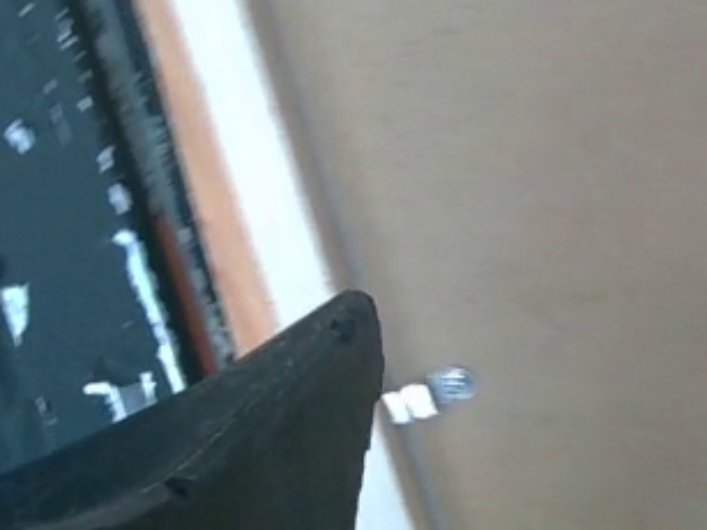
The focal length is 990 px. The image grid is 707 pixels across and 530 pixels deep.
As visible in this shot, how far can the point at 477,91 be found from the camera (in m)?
0.219

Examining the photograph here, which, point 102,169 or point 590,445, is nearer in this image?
point 590,445

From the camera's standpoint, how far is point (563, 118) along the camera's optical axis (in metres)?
0.214

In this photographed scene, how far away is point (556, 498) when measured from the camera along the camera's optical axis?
23.7 centimetres

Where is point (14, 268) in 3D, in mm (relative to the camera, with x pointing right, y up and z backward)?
(-80, 0, -268)

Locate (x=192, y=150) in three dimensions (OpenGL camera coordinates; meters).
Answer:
(-0.036, 0.027, -0.246)

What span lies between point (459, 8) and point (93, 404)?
0.137m

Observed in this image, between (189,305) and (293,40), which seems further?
(189,305)

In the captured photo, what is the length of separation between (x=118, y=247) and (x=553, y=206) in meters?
0.107

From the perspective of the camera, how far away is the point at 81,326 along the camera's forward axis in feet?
0.873

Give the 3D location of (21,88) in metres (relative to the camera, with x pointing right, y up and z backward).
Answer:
(-0.076, 0.042, -0.255)

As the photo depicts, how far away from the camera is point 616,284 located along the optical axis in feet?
0.721

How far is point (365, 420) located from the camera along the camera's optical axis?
148 mm

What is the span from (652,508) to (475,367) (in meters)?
0.054

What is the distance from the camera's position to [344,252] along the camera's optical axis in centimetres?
23.3

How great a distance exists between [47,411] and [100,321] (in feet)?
0.096

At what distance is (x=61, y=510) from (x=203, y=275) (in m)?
0.175

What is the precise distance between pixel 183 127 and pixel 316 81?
0.036m

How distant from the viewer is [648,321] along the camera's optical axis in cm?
21.9

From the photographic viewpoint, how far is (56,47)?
0.250 m

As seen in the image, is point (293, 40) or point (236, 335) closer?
point (293, 40)
